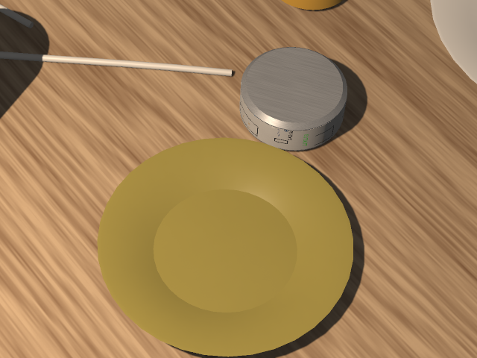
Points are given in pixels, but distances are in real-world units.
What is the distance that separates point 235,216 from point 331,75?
14.1 centimetres

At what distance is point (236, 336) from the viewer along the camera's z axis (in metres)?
0.827

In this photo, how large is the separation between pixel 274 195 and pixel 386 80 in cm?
15.6

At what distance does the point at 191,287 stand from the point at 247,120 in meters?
0.153

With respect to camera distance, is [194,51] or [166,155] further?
[194,51]

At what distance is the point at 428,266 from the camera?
88.0 centimetres

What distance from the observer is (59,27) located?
1002 mm

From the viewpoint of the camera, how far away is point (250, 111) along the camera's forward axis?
3.019ft

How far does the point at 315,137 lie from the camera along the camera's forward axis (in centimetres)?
92.3

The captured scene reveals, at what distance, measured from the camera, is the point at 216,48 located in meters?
0.995

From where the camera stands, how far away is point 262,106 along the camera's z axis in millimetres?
917

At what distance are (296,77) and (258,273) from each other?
16.7cm

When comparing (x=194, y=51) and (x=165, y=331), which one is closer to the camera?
(x=165, y=331)

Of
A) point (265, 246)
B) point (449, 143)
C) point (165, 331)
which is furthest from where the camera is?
point (449, 143)

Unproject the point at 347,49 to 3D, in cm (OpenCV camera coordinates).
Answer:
(9.3, -11.0, 100.0)

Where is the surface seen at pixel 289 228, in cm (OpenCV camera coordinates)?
(3.9, 3.7, 89.0)

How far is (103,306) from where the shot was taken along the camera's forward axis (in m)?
0.851

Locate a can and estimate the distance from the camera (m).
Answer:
(293,98), 0.922 m
